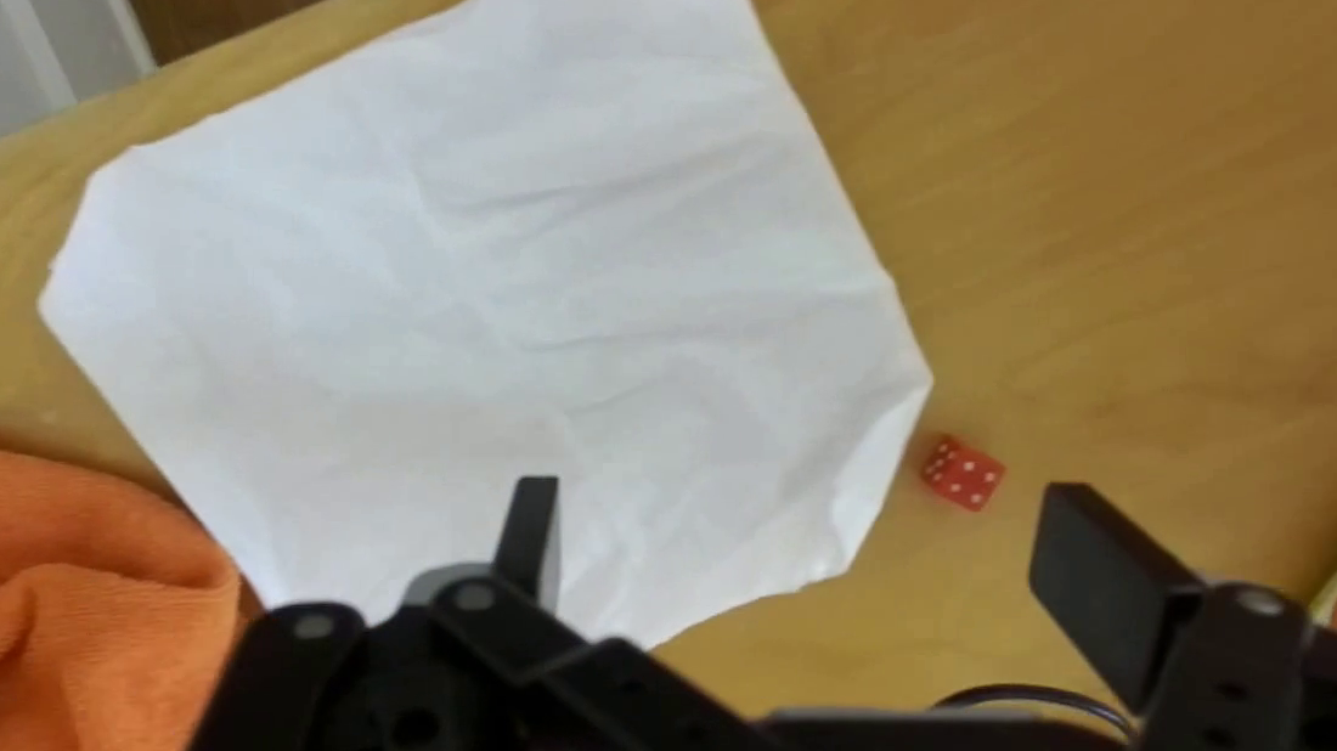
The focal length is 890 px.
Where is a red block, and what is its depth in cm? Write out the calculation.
Position in the image: (965, 473)
Edge pixels: (928, 457), (993, 490)
Size in pixels = √((993 − 928)² + (490 − 457)²) = 73 px
True size ≈ 2.0 cm
Depth = focal length × true size ÷ size in pixels = 890 × 2.0 ÷ 73 = 24.4 cm
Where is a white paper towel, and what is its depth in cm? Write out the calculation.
Position in the image: (484, 266)
Edge pixels: (184, 496), (843, 199)
Size in pixels = √((843 − 184)² + (496 − 199)²) = 723 px
True size ≈ 20.6 cm
Depth = focal length × true size ÷ size in pixels = 890 × 20.6 ÷ 723 = 25.4 cm
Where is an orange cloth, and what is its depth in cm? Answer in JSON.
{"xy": [41, 588], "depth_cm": 24.5}
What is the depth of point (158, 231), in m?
0.243
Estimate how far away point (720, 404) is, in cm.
25.6
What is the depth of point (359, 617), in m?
0.110
